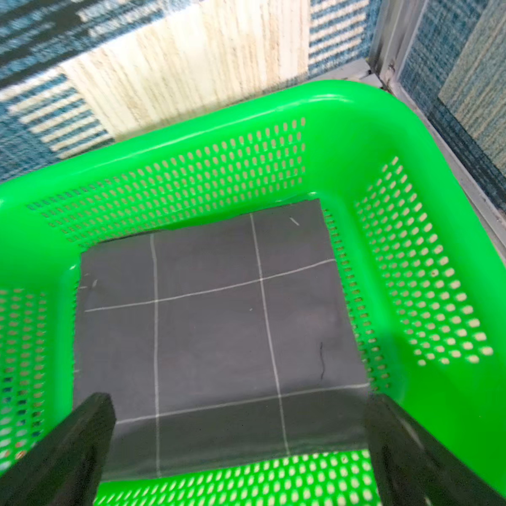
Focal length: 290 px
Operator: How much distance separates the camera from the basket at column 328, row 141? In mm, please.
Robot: ~245 millimeters.
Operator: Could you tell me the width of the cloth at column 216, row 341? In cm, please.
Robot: ~23.2 centimeters.
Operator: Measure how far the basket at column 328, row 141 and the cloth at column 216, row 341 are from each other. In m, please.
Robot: ~0.185 meters.
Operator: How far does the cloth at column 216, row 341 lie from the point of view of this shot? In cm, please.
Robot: ~23.5 centimeters.
